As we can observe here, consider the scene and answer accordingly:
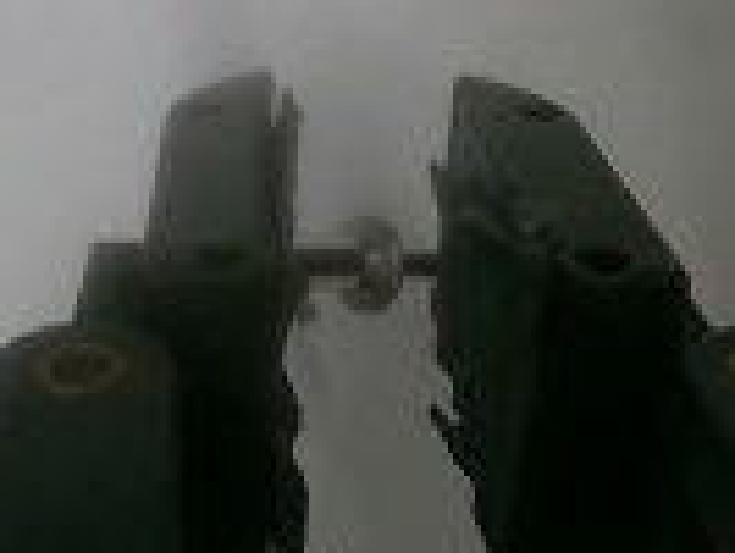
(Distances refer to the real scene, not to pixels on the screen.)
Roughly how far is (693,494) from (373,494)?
0.074 metres

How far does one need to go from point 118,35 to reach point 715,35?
0.071 m

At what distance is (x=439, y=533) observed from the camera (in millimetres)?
147

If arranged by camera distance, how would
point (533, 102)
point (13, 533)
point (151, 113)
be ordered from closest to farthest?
1. point (13, 533)
2. point (533, 102)
3. point (151, 113)

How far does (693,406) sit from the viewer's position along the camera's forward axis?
0.249ft

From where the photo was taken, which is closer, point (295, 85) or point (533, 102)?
point (533, 102)

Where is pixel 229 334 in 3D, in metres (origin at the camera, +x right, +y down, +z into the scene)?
(-0.009, 0.004, 0.079)

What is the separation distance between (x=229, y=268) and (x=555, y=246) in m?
0.022

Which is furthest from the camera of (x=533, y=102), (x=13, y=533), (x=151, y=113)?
(x=151, y=113)

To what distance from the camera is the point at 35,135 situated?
0.137 meters

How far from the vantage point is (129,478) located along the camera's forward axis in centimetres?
6.5

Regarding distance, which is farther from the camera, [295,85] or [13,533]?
[295,85]

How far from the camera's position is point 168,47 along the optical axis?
138mm

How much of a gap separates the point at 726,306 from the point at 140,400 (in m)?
0.096

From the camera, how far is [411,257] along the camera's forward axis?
0.129 m

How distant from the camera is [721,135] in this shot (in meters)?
0.147

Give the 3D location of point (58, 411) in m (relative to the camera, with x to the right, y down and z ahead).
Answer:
(-0.018, 0.008, 0.069)

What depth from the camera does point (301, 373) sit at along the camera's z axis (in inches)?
5.63

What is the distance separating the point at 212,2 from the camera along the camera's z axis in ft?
0.454

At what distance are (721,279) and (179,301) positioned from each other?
0.290 feet

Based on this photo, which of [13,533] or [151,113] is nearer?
[13,533]

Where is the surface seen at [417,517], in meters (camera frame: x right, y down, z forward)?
(0.005, 0.028, 0.147)
